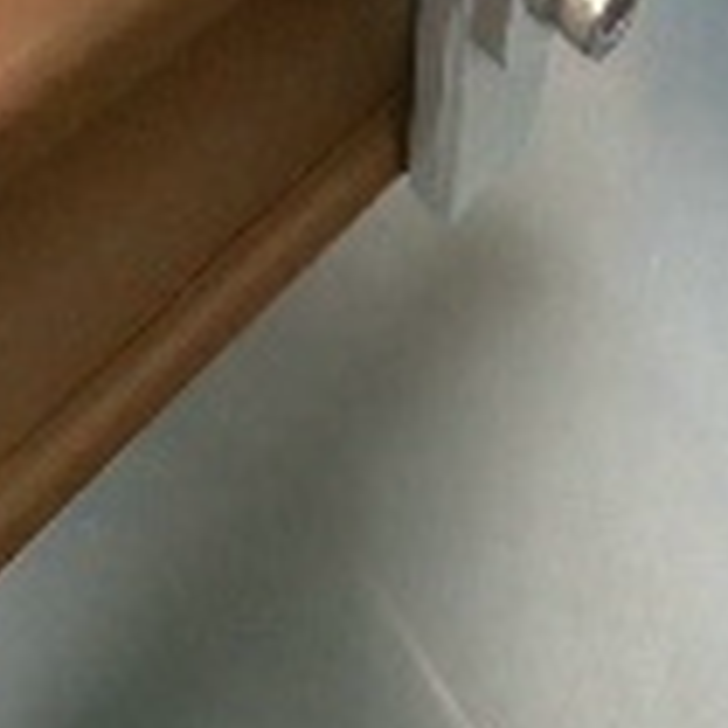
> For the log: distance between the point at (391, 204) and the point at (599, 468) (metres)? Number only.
0.062
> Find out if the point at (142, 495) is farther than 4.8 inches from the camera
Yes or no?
Yes
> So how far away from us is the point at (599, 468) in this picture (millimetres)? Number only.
214
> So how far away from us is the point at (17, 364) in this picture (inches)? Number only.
4.0
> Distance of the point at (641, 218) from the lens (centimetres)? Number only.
24.1
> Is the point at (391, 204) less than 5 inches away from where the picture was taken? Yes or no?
No
